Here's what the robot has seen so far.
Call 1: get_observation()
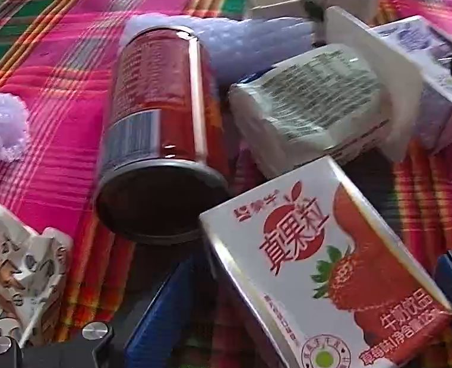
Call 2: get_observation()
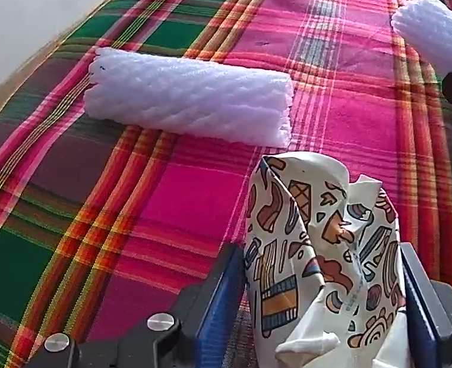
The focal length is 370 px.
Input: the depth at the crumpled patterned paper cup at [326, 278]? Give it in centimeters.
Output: Around 9.3 centimeters.
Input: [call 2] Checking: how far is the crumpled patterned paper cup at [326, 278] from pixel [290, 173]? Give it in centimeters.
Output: Around 3.5 centimeters.
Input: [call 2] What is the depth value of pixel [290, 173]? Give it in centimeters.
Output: Around 11.2 centimeters.
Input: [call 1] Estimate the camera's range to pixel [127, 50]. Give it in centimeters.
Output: Around 15.4 centimeters.
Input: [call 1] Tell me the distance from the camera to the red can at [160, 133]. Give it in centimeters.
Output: Around 11.8 centimeters.
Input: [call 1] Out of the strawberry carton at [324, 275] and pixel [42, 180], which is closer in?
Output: The strawberry carton at [324, 275].
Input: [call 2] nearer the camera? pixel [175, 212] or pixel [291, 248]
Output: Pixel [291, 248].
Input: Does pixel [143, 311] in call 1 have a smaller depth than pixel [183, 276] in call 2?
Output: Yes.
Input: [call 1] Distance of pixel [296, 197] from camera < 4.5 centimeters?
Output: No.
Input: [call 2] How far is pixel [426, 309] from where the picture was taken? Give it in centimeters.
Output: Around 7.4 centimeters.
